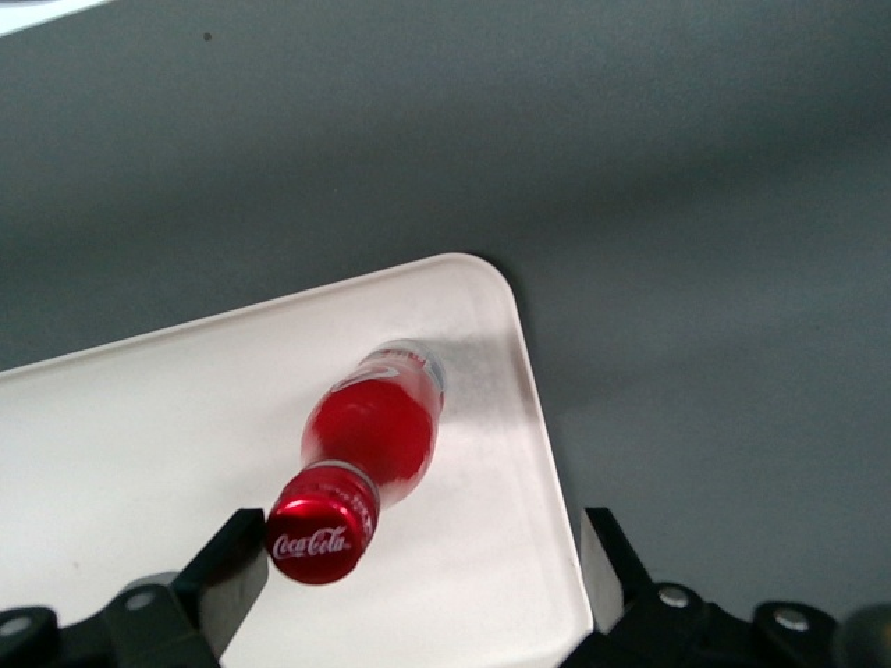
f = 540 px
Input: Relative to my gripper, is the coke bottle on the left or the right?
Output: left
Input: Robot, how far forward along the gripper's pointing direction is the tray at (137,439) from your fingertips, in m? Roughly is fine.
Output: 0.16
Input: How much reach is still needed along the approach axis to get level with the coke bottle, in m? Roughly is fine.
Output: 0.03
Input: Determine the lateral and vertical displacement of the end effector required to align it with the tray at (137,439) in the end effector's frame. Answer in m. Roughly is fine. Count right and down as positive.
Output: (-0.18, 0.03)
